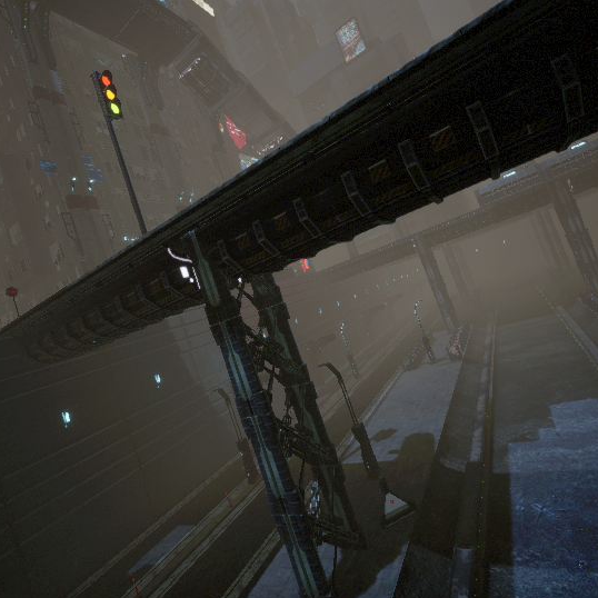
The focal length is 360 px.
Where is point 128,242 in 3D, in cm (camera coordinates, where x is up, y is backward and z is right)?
(595, -3638, -1783)

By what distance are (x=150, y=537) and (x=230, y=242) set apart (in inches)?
687

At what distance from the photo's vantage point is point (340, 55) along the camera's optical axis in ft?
223

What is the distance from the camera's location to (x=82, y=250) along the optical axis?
25732 millimetres

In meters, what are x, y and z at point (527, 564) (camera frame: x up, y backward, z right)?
(-8.15, -11.59, 7.04)

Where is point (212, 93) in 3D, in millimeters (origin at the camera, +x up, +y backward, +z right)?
(23497, -39269, -9848)

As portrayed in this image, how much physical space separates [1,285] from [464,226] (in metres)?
50.8

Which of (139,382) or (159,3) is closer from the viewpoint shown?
(139,382)

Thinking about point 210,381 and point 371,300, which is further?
point 371,300

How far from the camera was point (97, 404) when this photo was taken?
19.5 meters

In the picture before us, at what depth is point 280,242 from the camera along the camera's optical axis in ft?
30.6

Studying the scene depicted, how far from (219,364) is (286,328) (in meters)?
16.4

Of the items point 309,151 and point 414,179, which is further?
point 309,151

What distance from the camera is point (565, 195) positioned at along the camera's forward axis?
3624 cm

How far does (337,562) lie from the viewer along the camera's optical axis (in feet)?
41.6

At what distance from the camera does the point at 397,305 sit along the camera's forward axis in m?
70.5

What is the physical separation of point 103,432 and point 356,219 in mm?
18285

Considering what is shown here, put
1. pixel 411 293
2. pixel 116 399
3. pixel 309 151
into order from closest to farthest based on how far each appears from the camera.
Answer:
1. pixel 309 151
2. pixel 116 399
3. pixel 411 293

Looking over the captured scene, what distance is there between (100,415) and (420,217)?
57828mm

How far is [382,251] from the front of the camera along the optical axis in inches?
1681

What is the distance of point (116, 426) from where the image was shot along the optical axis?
19.8 m

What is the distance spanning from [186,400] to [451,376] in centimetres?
1935

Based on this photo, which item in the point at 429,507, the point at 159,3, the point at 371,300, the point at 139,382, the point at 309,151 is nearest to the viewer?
the point at 309,151
